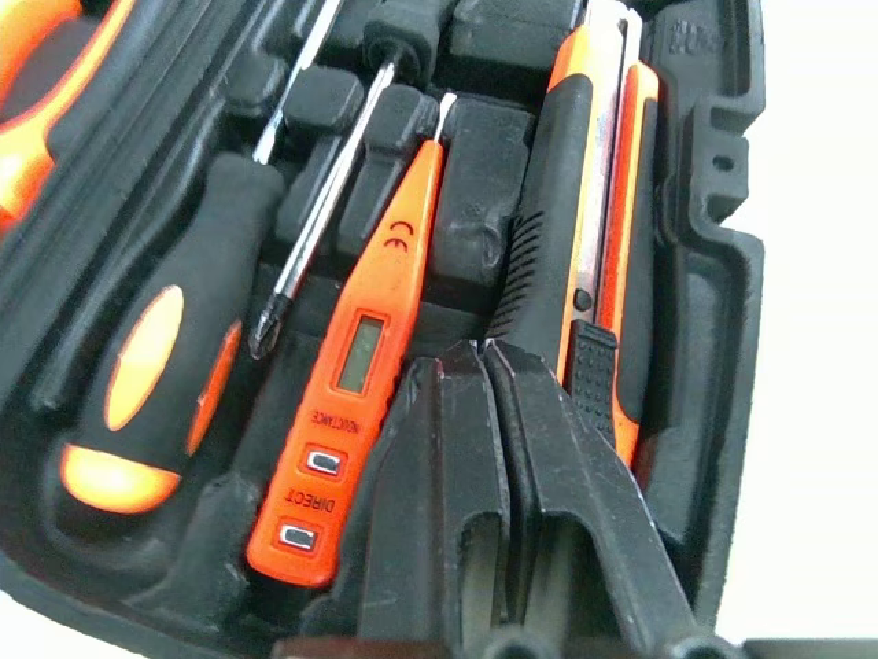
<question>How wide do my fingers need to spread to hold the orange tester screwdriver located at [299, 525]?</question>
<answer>1.7 cm</answer>
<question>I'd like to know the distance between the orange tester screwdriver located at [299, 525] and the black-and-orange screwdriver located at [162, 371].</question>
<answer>4.1 cm</answer>
